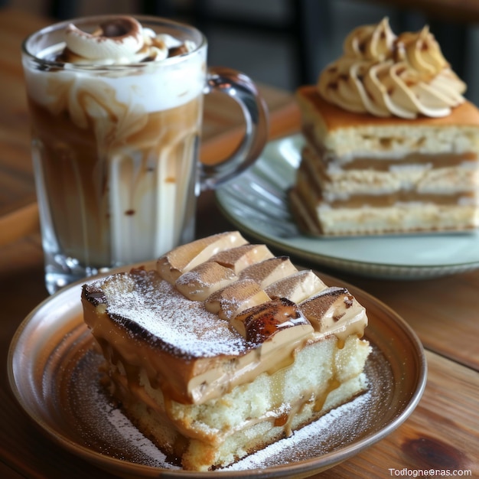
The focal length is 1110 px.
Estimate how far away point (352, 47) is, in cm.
66.3
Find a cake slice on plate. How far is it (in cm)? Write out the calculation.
Pixel: (224, 349)
Edges: (96, 340), (366, 356)
Size in the image = sqrt((366 - 96)^2 + (356 - 340)^2) = 270 px
Real size ≈ 10.8 cm
Distance = focal length * real size / size in the image = 1110 * 10.8 / 270 = 44.4 cm
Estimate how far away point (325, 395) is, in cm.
46.0
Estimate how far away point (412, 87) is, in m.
0.635
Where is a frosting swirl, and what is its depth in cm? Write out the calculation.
Pixel: (391, 74)
Edges: (327, 68), (463, 82)
Size in the image = sqrt((463 - 327)^2 + (82 - 68)^2) = 137 px
Real size ≈ 8.0 cm
Distance = focal length * real size / size in the image = 1110 * 8.0 / 137 = 64.8 cm
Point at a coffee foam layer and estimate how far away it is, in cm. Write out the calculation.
Pixel: (119, 84)
Edges: (27, 89), (203, 81)
Size in the image = sqrt((203 - 27)^2 + (89 - 81)^2) = 176 px
Real size ≈ 8.2 cm
Distance = focal length * real size / size in the image = 1110 * 8.2 / 176 = 51.7 cm
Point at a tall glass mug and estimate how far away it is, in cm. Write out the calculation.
Pixel: (123, 139)
Edges: (96, 272), (151, 17)
Size in the image = sqrt((151 - 96)^2 + (272 - 17)^2) = 261 px
Real size ≈ 12.8 cm
Distance = focal length * real size / size in the image = 1110 * 12.8 / 261 = 54.4 cm
